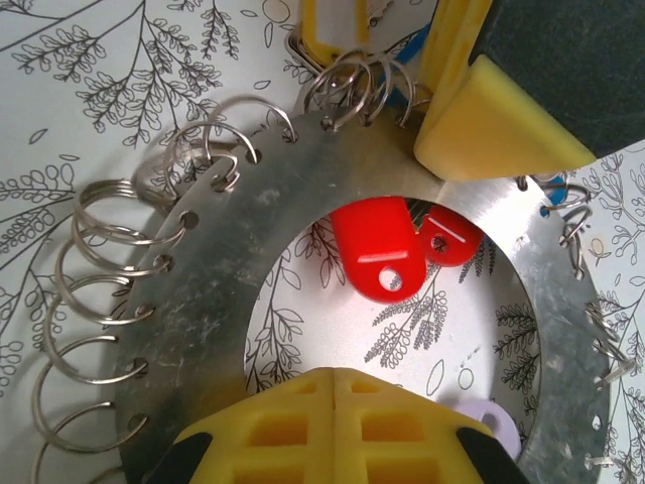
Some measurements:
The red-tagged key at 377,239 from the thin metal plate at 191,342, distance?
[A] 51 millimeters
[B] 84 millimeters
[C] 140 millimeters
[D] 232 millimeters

[A]

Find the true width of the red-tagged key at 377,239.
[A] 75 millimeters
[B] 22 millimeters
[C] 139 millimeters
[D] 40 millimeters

[B]

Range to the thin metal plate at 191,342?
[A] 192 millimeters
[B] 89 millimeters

[B]

